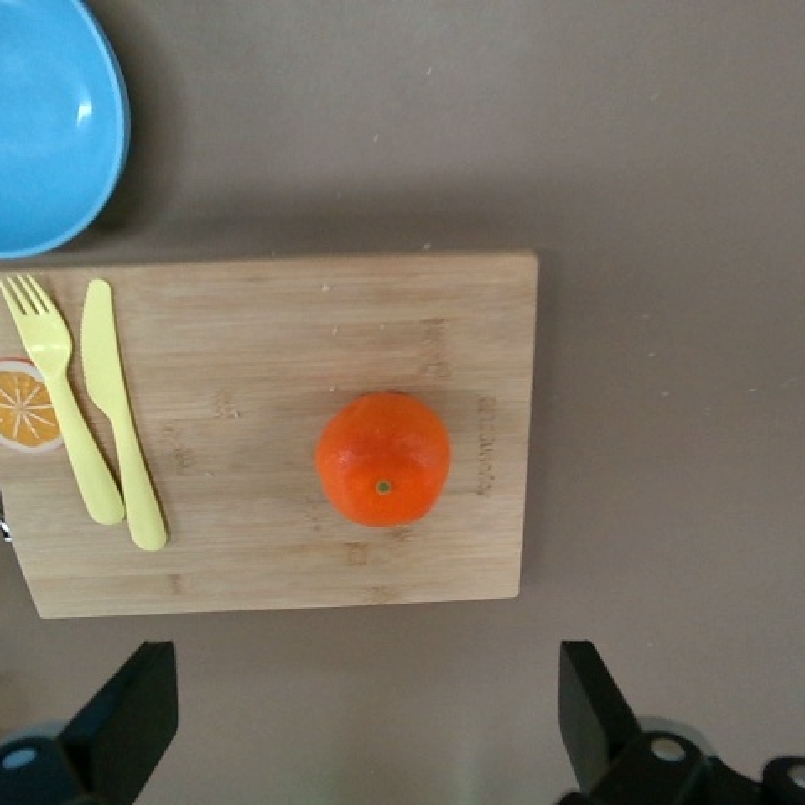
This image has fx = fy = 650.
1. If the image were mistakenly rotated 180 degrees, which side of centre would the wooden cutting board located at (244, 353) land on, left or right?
right
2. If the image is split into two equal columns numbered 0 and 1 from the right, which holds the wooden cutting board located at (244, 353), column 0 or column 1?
column 1
